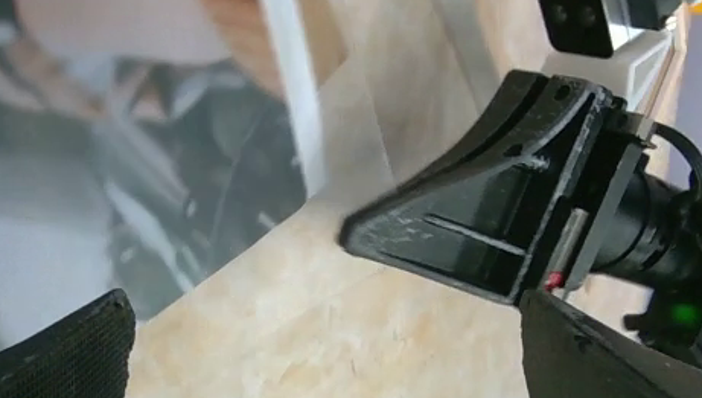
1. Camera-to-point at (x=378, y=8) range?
323 mm
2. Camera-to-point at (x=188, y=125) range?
237 mm
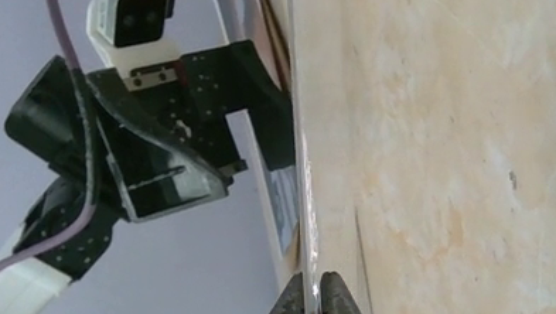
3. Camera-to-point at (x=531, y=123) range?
182 mm
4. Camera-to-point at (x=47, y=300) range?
527 mm
